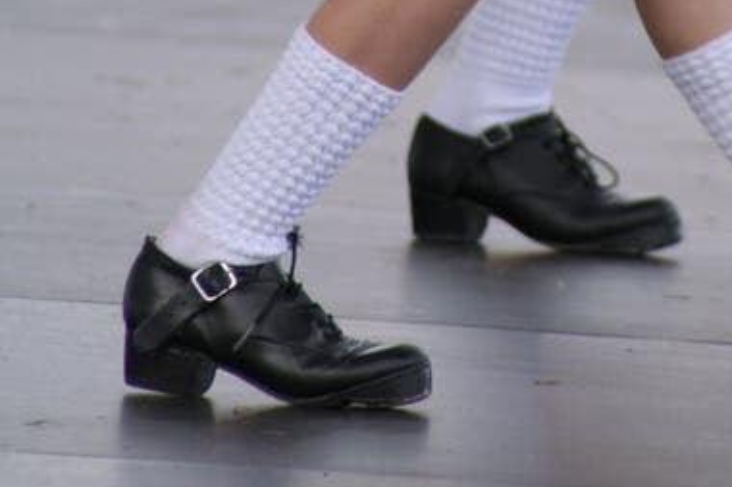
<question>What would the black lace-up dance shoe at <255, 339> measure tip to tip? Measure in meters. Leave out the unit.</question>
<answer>0.21</answer>
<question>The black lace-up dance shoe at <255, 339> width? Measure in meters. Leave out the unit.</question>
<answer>0.10</answer>
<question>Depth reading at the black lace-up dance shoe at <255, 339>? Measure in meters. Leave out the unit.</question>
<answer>2.67</answer>
